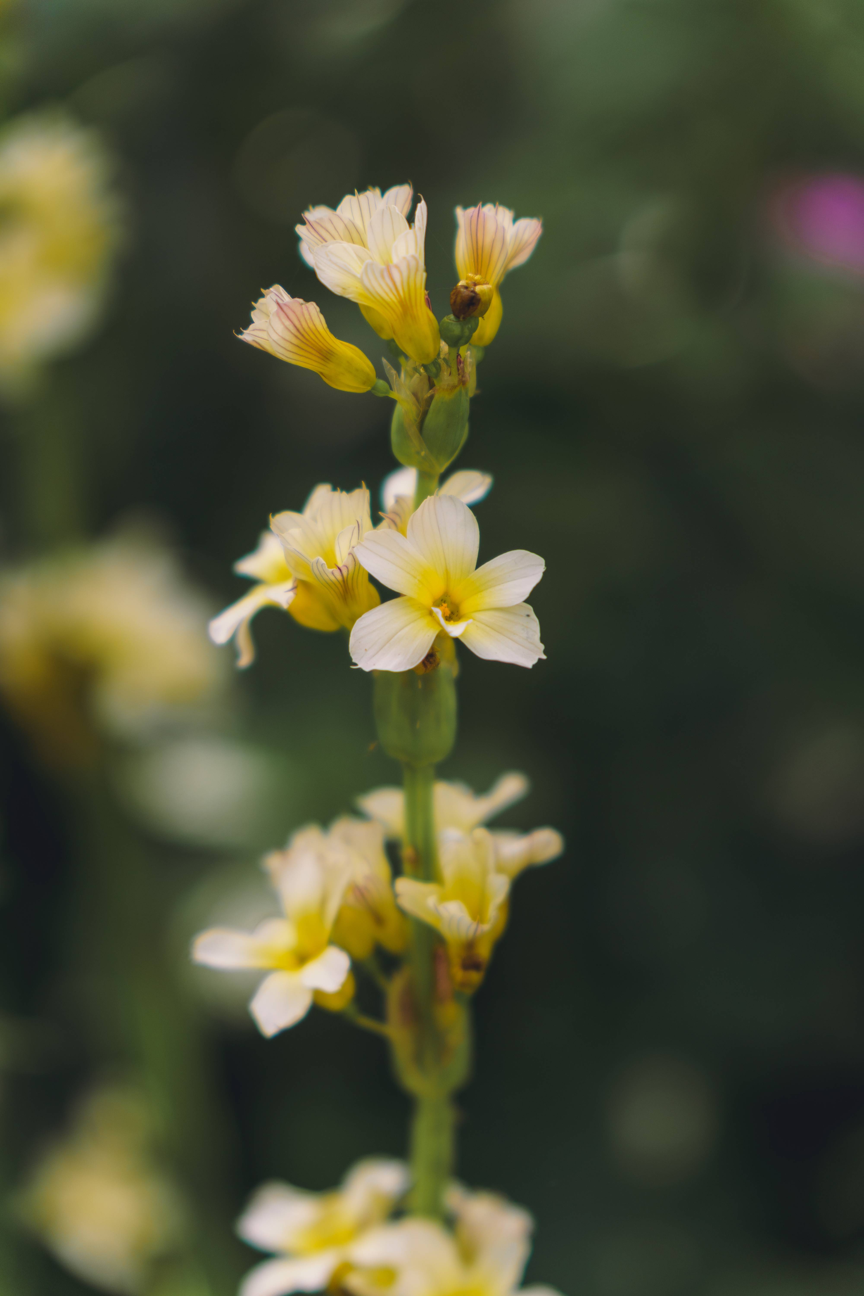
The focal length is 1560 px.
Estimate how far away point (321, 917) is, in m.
0.18
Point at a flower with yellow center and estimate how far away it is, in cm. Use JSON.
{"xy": [472, 817], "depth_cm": 19.7}
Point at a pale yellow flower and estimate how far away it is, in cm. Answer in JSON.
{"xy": [290, 933], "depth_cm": 18.6}
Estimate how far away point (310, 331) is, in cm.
17.6
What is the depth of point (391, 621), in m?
0.17
